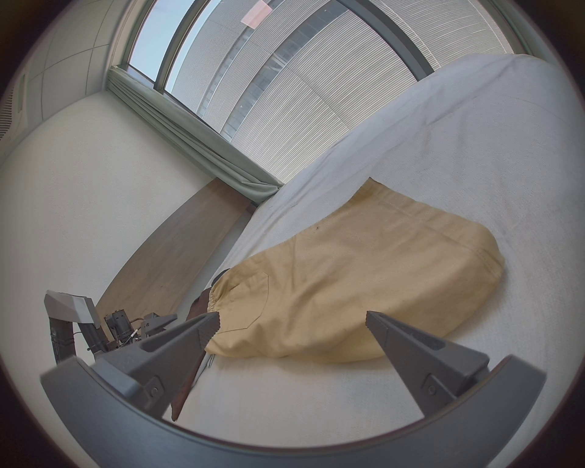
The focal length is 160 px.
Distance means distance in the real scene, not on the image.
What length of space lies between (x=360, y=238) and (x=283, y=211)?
1.472ft

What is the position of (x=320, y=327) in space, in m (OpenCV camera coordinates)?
(0.028, 0.085, 0.132)

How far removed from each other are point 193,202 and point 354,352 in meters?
1.26

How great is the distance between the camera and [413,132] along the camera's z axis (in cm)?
25.8

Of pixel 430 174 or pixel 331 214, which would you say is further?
pixel 331 214

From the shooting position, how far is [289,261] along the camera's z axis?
0.940 ft

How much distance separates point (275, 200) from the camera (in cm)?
93.6

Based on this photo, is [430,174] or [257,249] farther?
[257,249]

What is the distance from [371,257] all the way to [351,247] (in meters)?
0.04

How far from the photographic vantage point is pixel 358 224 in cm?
22.6

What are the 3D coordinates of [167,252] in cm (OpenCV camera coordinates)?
(-75.2, 10.5, 80.9)

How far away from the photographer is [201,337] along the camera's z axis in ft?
0.23

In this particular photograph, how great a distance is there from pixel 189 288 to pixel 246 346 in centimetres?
82.9

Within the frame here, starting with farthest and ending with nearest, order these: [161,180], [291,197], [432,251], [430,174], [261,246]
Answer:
[161,180], [291,197], [261,246], [430,174], [432,251]

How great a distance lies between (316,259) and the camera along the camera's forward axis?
23.2cm

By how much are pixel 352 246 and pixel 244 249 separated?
581 mm

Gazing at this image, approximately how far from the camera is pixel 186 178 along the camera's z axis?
1092mm

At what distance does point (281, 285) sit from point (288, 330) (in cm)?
9.4

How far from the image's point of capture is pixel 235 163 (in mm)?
1113

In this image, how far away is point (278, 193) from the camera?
107.1 centimetres

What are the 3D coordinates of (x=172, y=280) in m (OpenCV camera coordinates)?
(-0.688, 0.263, 0.762)

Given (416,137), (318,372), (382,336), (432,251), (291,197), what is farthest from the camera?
(291,197)

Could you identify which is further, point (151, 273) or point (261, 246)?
point (151, 273)
